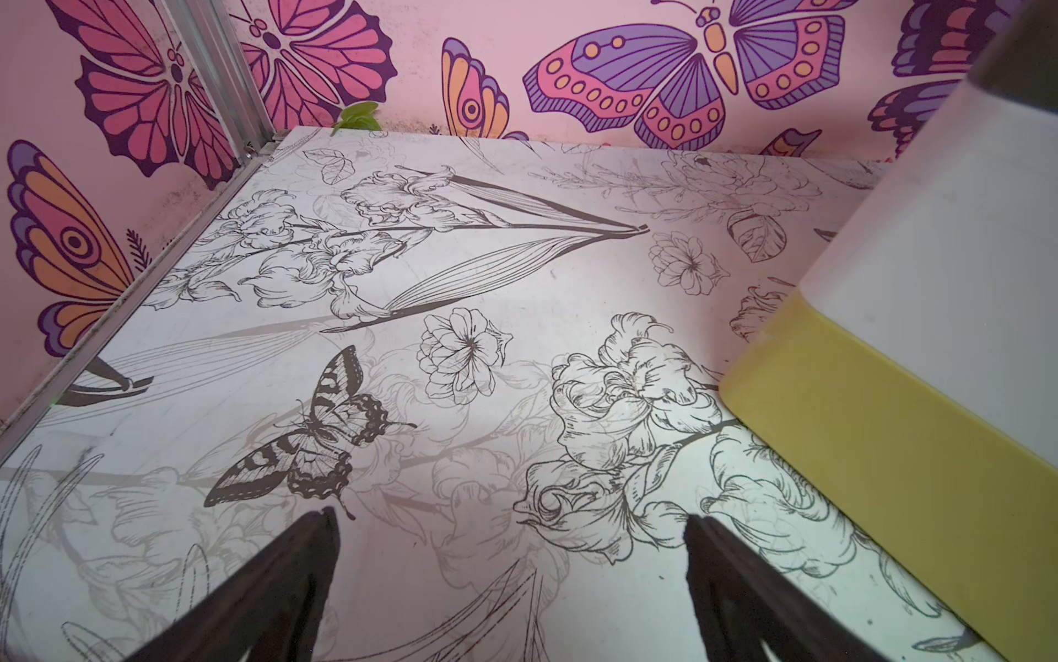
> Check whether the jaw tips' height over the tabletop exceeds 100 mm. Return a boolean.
false
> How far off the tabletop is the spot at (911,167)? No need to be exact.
123 mm
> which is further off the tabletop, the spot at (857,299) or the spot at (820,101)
the spot at (857,299)
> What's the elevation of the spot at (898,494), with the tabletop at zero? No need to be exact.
29 mm
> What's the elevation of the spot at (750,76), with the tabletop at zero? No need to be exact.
55 mm
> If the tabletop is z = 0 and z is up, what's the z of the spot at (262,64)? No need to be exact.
39 mm
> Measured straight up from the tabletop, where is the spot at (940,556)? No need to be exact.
20 mm
